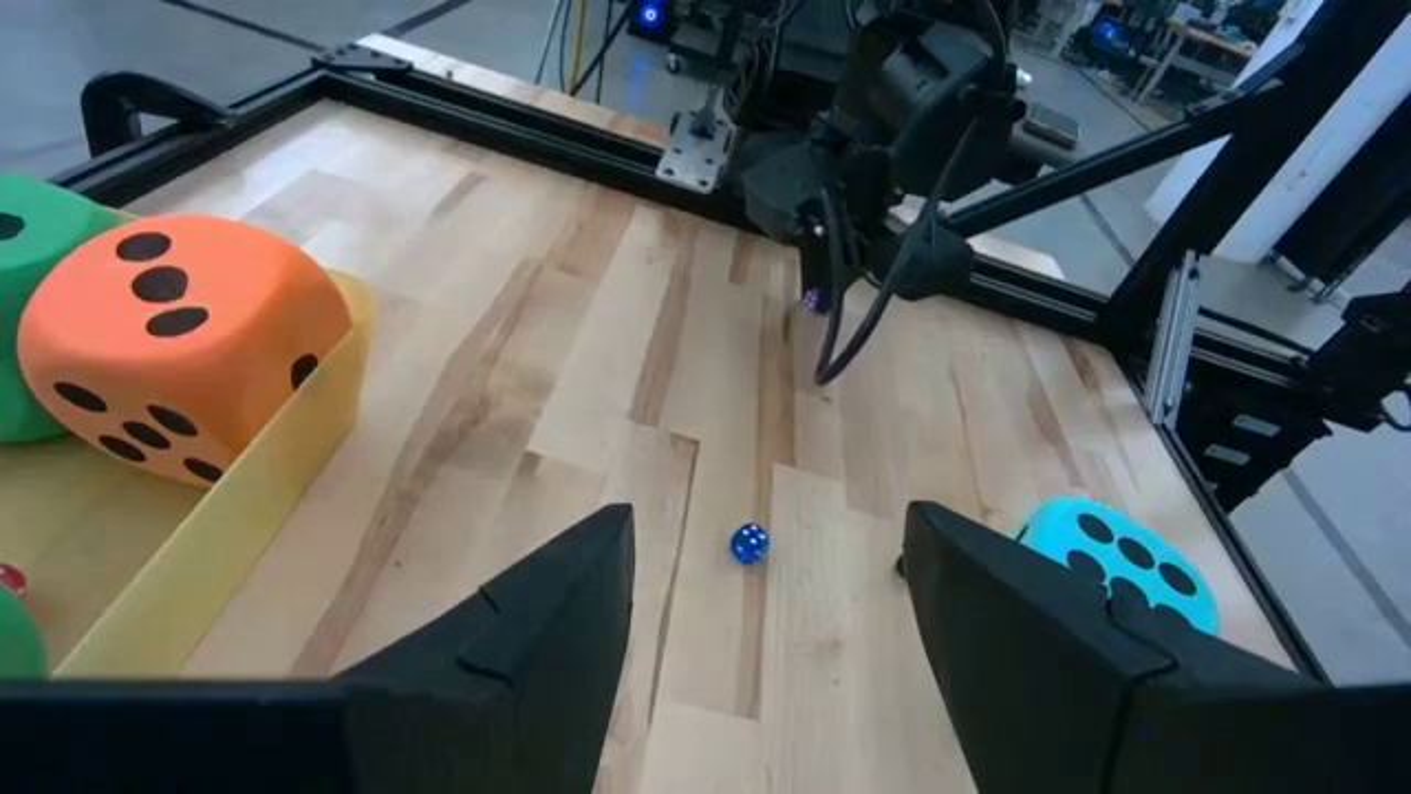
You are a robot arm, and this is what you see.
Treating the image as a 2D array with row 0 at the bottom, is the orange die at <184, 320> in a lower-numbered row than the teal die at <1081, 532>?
no
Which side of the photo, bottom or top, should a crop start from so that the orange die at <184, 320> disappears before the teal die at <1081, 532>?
top
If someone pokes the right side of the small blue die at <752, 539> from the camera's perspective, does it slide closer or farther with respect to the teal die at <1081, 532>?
farther
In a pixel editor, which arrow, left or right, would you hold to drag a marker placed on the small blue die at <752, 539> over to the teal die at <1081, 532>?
right
